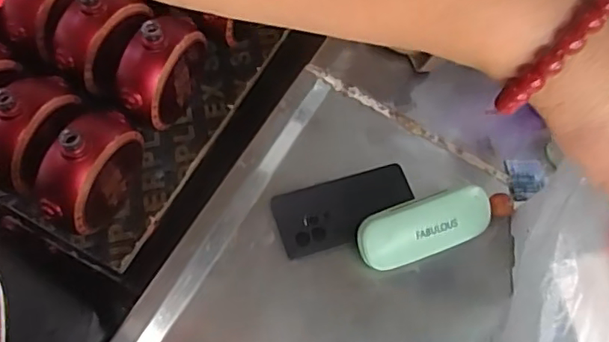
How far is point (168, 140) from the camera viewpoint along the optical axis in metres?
0.746

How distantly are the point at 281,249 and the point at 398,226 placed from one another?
13.2 centimetres

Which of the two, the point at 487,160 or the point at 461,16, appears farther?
the point at 487,160

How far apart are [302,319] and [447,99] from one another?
1.148ft

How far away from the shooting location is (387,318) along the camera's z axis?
2.072ft

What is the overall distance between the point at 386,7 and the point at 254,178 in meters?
0.486

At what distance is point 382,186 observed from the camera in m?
0.680

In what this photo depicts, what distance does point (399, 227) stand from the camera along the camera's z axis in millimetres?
625

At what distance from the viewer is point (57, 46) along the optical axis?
669mm

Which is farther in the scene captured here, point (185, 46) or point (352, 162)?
point (352, 162)

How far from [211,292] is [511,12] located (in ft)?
1.631

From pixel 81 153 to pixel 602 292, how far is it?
490 mm

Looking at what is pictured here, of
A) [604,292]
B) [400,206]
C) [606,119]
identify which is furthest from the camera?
[400,206]

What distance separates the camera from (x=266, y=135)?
0.690m

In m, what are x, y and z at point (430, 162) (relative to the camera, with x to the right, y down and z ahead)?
(0.158, -0.011, 0.723)

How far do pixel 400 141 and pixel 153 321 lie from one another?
1.206ft

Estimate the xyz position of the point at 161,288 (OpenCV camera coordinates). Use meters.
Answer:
(-0.152, 0.125, 0.603)

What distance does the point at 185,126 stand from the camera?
0.759 metres

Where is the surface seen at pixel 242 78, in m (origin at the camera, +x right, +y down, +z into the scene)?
(-0.087, -0.128, 0.792)

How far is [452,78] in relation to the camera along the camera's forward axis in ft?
2.457

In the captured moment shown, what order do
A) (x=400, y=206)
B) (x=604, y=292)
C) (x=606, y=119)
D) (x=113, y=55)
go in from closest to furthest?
(x=606, y=119) → (x=604, y=292) → (x=400, y=206) → (x=113, y=55)

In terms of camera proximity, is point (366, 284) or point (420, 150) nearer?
point (366, 284)

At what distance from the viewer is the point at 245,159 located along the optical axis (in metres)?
0.669
